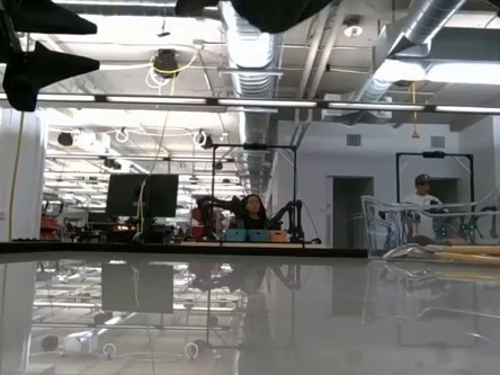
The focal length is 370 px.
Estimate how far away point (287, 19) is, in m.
0.241
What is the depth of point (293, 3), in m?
0.224
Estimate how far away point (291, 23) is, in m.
0.248
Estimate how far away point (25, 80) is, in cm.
41.2
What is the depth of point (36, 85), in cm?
41.1
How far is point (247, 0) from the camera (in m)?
0.233
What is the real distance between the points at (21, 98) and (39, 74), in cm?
4.3
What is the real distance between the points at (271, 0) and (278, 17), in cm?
1.5
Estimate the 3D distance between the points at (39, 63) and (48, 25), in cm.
7.1
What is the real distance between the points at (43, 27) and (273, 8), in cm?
25.8
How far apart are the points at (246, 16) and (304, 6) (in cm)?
4.0
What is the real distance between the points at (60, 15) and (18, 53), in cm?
7.5
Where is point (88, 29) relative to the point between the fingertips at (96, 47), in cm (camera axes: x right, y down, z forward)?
0.5, -0.7, -2.8
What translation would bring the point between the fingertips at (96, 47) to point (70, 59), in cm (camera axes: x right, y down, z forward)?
-3.5, 0.8, 1.2
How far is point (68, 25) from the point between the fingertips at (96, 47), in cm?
4.2
